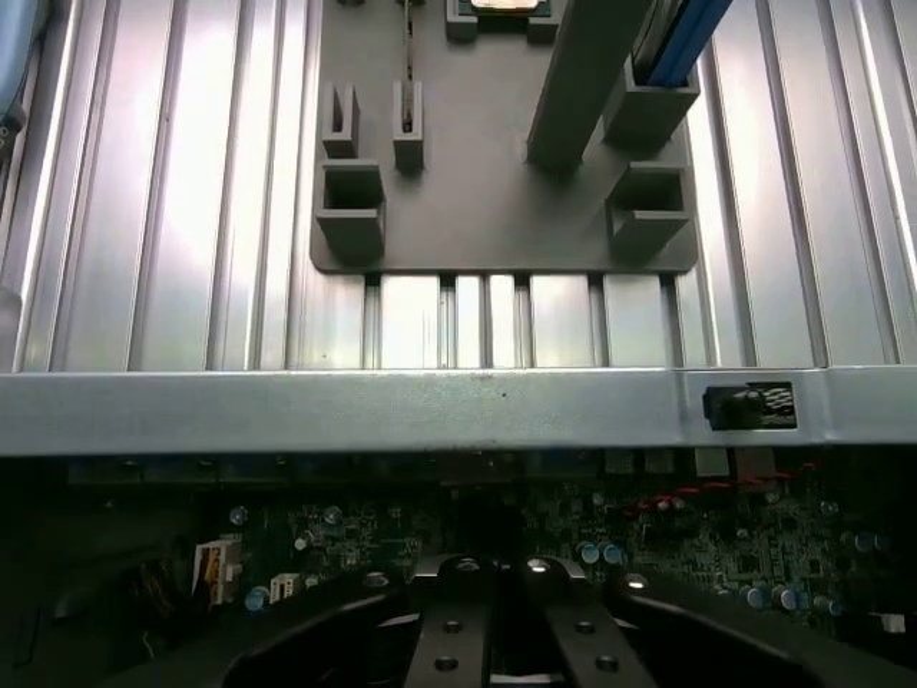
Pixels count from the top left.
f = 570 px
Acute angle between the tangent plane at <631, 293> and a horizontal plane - 0 degrees
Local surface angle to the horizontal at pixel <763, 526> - 0 degrees
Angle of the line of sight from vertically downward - 15 degrees
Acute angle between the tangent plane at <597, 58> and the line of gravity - 6 degrees
